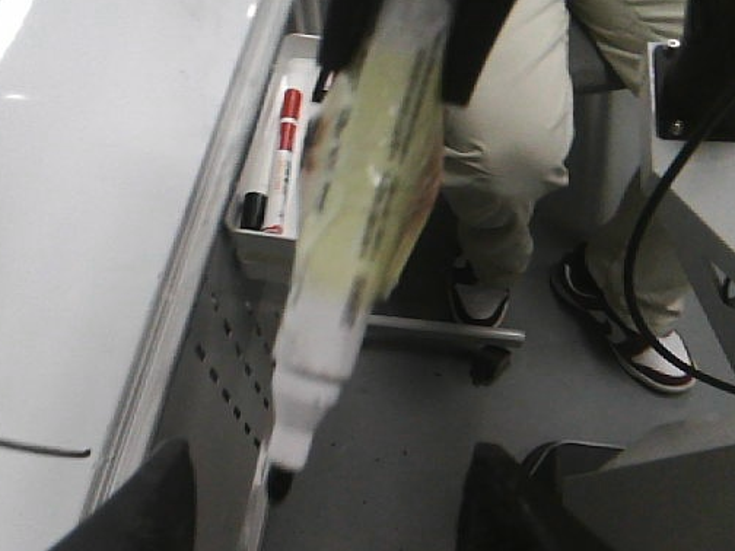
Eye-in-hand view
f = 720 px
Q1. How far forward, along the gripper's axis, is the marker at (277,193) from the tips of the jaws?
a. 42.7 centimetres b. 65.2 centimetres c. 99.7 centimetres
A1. a. 42.7 centimetres

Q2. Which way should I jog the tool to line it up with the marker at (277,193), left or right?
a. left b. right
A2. a. left

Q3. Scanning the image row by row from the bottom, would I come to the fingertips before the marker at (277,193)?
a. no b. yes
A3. b. yes

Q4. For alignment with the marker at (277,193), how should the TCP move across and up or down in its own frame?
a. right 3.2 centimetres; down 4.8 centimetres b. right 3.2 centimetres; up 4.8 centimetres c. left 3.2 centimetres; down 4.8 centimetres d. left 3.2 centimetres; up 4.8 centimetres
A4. c. left 3.2 centimetres; down 4.8 centimetres

